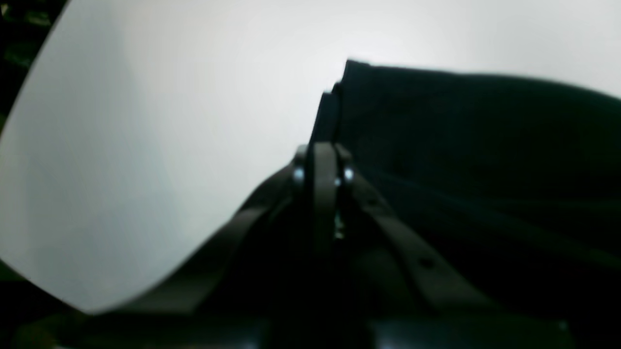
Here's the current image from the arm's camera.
Measured from the camera, point (x=119, y=163) is 21.4 centimetres away.
In this image, the depth of point (x=525, y=53) is roughly 19.5 centimetres.
From the viewpoint of this photo, point (x=453, y=84) is 20.0 centimetres away.
In this image, the depth of point (x=228, y=144) is roughly 20.9 centimetres.
Relative to the camera, point (x=138, y=245) sits at a depth of 20.8 centimetres.
Going straight from point (x=274, y=146) to point (x=119, y=163) covers 13.0 centimetres.
